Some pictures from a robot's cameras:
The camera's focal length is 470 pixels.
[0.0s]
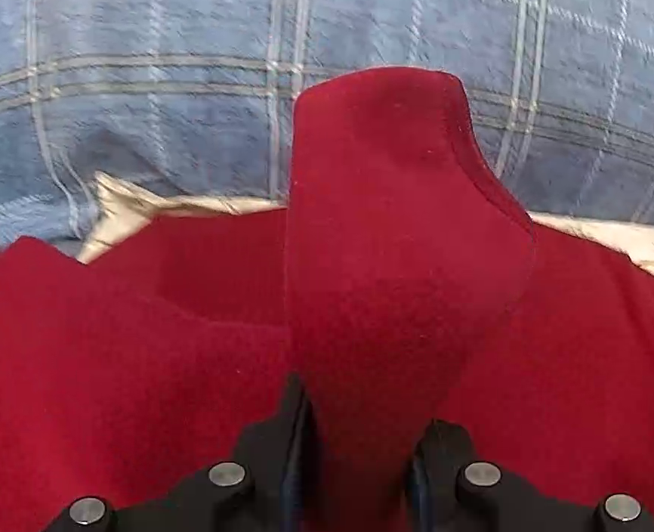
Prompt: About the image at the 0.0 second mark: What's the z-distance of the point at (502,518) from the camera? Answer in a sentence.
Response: Looking through the camera, the point at (502,518) is about 0.062 m away.

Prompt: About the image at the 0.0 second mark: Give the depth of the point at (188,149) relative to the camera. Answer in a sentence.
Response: The range from the camera to the point at (188,149) is 0.246 m.

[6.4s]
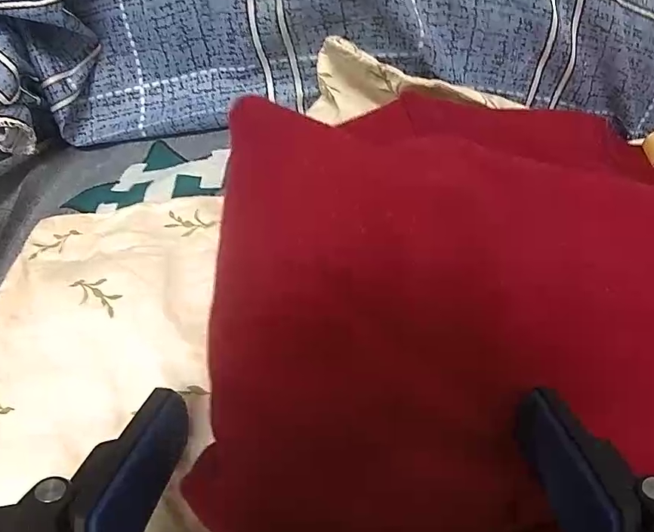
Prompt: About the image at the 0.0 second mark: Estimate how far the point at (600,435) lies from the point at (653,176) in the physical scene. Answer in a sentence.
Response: Taking depth into account, the point at (653,176) and the point at (600,435) are 0.233 m apart.

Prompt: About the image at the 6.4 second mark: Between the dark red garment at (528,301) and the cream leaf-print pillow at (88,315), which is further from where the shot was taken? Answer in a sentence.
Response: Between the cream leaf-print pillow at (88,315) and the dark red garment at (528,301), the more distant from the lens is the cream leaf-print pillow.

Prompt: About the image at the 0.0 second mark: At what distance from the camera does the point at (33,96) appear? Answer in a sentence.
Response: From where the picture was taken, the point at (33,96) is about 0.209 m away.

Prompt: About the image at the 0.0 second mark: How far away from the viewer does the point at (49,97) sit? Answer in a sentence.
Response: The photo places the point at (49,97) at a depth of 0.211 m.

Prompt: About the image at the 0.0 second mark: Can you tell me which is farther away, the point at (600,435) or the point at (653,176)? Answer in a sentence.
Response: Between the point at (600,435) and the point at (653,176), the object deeper in the scene is the point at (653,176).

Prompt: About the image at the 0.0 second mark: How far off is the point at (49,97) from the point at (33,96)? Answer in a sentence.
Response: The segment joining the point at (33,96) and the point at (49,97) has a length of 0.011 m.

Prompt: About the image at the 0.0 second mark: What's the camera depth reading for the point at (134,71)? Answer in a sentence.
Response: The photo places the point at (134,71) at a depth of 0.219 m.

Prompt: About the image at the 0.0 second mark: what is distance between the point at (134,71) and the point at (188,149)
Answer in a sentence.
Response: Going straight from the point at (134,71) to the point at (188,149) covers 0.054 m.

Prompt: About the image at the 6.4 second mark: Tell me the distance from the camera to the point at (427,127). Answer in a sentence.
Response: Measured from the camera, the point at (427,127) is 0.179 m away.

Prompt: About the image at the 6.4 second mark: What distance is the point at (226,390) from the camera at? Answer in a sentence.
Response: The estimated depth of the point at (226,390) from the camera is 0.109 m.

